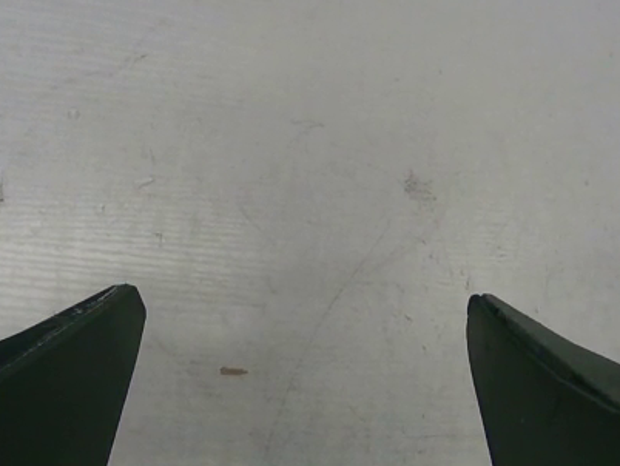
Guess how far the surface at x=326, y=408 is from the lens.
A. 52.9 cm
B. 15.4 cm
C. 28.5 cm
C. 28.5 cm
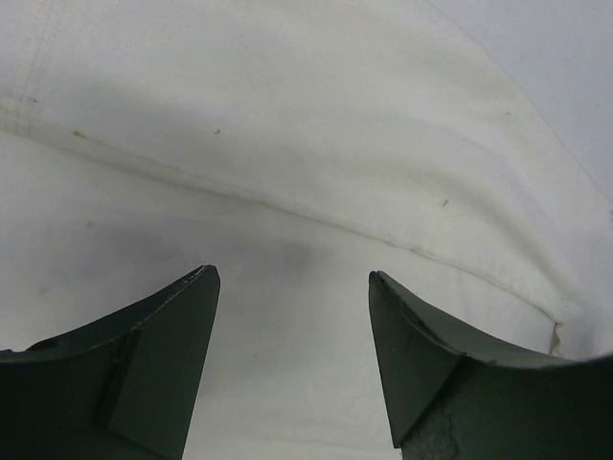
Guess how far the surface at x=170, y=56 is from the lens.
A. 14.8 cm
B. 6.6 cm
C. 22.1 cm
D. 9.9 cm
A. 14.8 cm
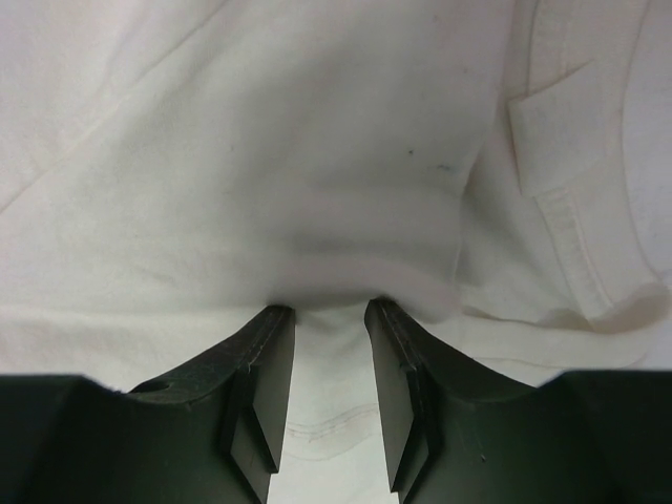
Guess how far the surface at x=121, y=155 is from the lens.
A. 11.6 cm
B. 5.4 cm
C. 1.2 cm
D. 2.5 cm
A. 11.6 cm
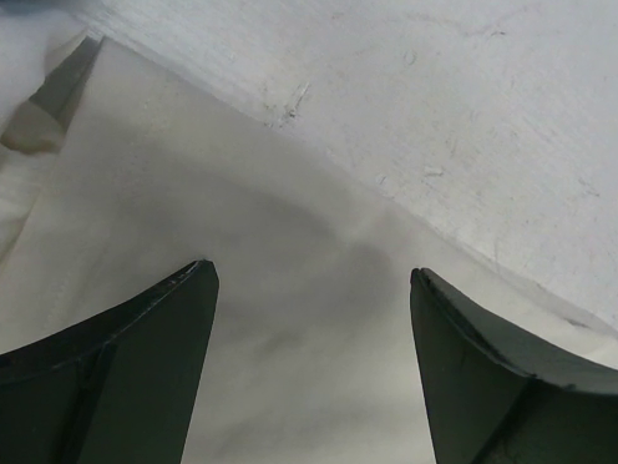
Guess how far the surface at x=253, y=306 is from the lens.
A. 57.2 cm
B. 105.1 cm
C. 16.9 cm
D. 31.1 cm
C. 16.9 cm
